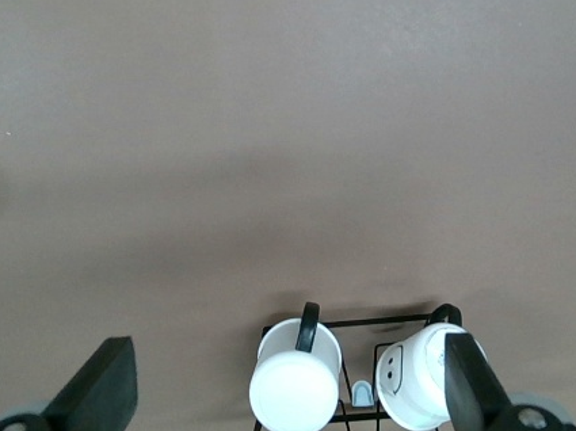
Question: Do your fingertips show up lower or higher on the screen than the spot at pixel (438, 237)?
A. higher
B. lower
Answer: B

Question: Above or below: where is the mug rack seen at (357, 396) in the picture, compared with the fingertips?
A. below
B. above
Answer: A

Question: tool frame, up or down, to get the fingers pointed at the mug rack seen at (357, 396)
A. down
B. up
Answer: A

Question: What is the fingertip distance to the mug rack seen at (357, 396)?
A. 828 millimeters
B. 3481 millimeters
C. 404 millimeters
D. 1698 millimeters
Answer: C

